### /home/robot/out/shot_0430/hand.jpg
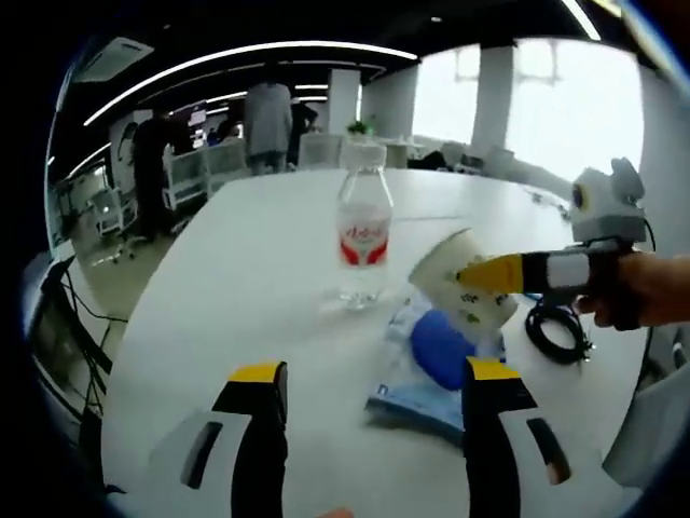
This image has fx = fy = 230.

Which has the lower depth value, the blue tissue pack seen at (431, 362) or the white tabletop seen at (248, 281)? Depth-wise, of the blue tissue pack seen at (431, 362) and the white tabletop seen at (248, 281), the nearer is the blue tissue pack.
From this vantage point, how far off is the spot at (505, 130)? The distance between the lens and the spot at (505, 130) is 2.141 m.
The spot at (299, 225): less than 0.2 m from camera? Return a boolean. False
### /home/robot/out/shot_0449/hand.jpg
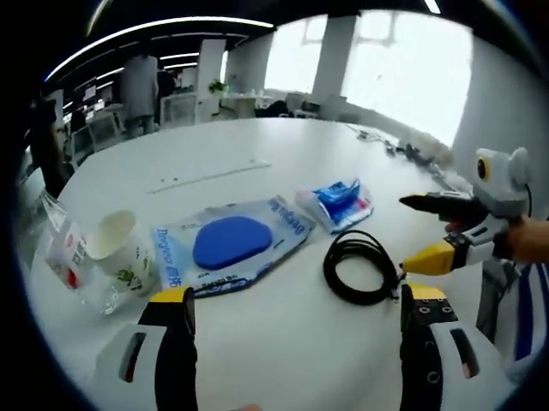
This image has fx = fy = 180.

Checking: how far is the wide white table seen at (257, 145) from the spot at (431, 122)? The estimated distance from the spot at (431, 122) to the wide white table seen at (257, 145) is 2.098 m.
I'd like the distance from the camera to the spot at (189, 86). The spot at (189, 86) is at a depth of 3.438 m.
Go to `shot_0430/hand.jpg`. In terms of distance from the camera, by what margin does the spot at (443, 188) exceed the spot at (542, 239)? The front-to-back separation from the spot at (542, 239) back to the spot at (443, 188) is 0.300 m.
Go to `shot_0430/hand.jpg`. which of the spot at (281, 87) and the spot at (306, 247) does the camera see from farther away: Checking the spot at (281, 87) against the spot at (306, 247), the farther from the camera turns out to be the spot at (281, 87).
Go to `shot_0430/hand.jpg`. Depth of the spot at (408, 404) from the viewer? Measured from the camera, the spot at (408, 404) is 0.147 m away.
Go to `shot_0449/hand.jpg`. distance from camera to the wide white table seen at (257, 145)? The depth at the wide white table seen at (257, 145) is 0.546 m.
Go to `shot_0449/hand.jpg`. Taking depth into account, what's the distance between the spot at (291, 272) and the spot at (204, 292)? The distance from the spot at (291, 272) to the spot at (204, 292) is 0.106 m.
